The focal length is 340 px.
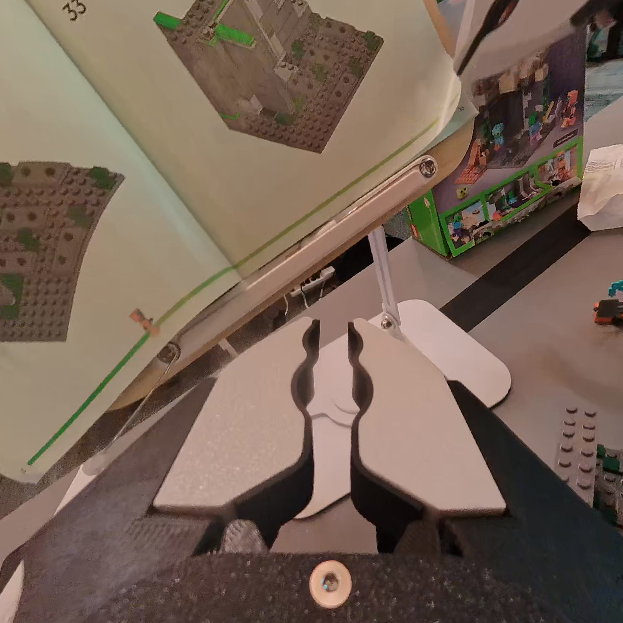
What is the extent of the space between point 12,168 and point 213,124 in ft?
0.30

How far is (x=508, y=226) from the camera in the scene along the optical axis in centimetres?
42.2

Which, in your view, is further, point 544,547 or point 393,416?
point 393,416

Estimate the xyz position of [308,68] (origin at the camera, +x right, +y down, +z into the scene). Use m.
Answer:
(0.000, -0.135, 0.213)

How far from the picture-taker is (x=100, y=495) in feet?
0.21

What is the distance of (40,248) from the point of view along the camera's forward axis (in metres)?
0.17

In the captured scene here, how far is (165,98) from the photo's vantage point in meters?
0.19

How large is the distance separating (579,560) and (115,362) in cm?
19.1

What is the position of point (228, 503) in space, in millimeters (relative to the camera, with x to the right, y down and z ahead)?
(-15, 36, 61)

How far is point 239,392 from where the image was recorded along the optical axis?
89 millimetres

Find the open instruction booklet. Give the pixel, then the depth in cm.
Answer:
(95, 123), 17.9 cm

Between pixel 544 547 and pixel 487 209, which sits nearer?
pixel 544 547

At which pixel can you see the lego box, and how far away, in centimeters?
(517,167), 38.8 centimeters

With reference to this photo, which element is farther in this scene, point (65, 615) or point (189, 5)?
point (189, 5)

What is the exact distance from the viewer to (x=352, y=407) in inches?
12.04

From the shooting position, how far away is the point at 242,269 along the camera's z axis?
205 millimetres

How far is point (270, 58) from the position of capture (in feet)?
0.68

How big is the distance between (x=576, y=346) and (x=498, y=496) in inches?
11.01

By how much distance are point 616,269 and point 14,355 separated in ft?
1.49
